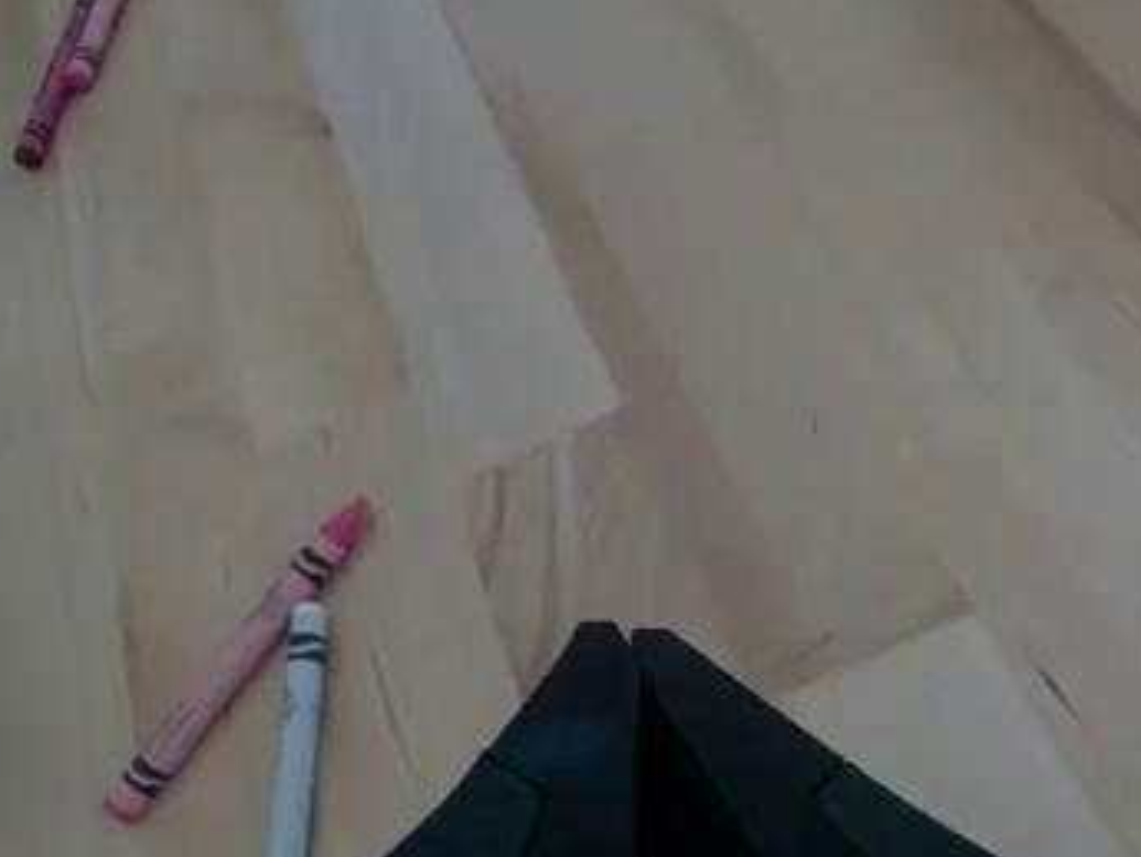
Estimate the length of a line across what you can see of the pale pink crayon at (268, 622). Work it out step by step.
Real size ≈ 9.2 cm
Endpoints: (115, 815), (365, 502)
Size in pixels = √((365 − 115)² + (815 − 502)²) = 401 px
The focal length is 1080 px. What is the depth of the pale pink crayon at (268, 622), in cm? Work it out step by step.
Distance = focal length × real size / size in pixels = 1080 × 9.2 / 401 = 24.8 cm
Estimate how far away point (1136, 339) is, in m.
0.23
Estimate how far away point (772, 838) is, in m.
0.06
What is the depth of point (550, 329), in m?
0.28
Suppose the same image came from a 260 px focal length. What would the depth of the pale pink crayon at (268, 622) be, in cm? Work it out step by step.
Distance = focal length × real size / size in pixels = 260 × 9.2 / 401 = 6.0 cm
